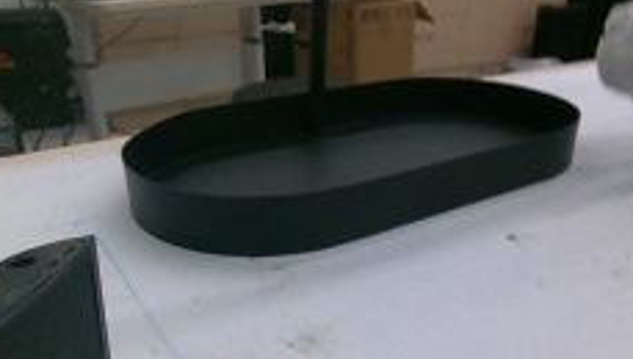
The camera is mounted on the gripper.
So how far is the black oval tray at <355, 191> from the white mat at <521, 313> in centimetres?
9.1 centimeters
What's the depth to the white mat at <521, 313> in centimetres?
23.1 centimeters
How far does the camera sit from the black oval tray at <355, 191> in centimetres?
27.8 centimeters
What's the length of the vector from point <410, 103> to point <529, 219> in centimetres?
18.9 centimeters
